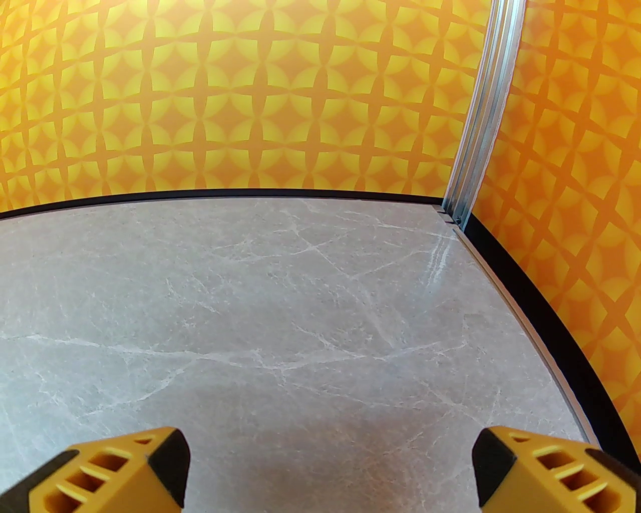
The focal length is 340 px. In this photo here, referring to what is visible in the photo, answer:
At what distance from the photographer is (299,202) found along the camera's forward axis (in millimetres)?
417

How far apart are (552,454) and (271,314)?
0.742 ft

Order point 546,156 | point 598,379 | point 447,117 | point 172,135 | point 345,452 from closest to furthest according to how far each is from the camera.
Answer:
point 345,452 < point 598,379 < point 546,156 < point 172,135 < point 447,117

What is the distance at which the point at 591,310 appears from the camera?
270mm

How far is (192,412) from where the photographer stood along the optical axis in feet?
0.617

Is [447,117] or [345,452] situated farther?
[447,117]

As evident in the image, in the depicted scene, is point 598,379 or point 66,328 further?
point 598,379

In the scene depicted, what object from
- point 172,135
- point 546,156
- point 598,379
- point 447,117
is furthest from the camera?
point 447,117

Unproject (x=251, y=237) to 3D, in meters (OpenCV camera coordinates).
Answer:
(-0.078, -0.040, 0.345)

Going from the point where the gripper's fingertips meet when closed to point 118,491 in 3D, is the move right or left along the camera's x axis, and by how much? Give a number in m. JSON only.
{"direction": "left", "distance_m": 0.047}

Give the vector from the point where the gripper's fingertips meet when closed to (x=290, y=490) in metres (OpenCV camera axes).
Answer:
(-0.023, 0.072, 0.069)

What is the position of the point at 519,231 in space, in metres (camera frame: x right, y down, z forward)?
(0.256, -0.059, 0.390)

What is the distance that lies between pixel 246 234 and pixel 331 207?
123 mm

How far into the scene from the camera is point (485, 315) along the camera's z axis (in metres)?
0.295

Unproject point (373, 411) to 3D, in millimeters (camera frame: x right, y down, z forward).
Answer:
(32, 89, 208)

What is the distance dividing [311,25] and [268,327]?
35.3cm

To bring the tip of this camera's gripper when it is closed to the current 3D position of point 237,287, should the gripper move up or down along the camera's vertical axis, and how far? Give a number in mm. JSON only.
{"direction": "up", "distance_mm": 39}

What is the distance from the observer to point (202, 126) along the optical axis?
1.244 ft

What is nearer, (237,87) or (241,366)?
(241,366)

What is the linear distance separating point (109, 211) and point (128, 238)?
0.086 metres

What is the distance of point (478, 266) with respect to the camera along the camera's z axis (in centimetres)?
35.8

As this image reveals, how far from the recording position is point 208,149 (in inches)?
15.74

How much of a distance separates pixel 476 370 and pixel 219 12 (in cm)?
46.8

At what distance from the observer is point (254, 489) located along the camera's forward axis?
0.156 metres

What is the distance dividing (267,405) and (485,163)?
44.1 cm

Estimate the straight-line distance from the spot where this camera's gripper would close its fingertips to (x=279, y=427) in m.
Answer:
0.115

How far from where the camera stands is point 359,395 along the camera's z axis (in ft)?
0.711
